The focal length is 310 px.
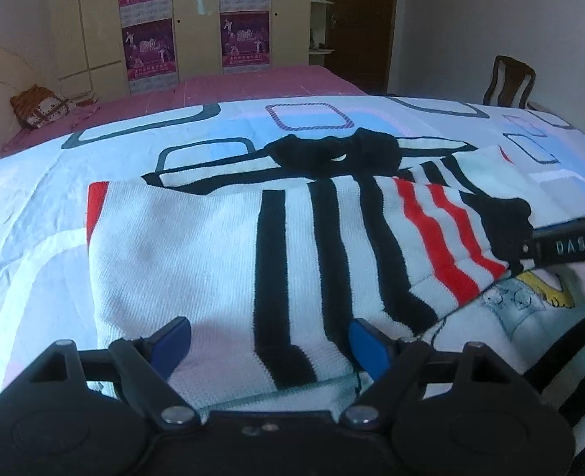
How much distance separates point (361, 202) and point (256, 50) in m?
2.398

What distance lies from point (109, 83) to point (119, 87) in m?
0.087

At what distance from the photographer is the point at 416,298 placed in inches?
6.53

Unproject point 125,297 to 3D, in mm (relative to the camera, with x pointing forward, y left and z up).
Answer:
(148, 90, -32)

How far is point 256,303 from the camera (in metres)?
0.159

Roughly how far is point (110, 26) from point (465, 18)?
9.216 feet

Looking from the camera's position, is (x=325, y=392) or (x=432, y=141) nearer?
(x=325, y=392)

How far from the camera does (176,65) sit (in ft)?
6.420

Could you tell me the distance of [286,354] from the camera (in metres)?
0.137

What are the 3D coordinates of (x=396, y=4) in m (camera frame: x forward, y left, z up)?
(2.462, -1.139, 2.453)

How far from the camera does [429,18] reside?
2.242 meters

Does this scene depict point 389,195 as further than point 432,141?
No

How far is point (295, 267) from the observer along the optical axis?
17.8cm

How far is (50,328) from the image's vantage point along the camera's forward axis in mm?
139

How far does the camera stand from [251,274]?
174 mm

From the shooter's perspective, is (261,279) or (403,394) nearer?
(403,394)

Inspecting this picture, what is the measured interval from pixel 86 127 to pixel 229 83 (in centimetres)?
77.4
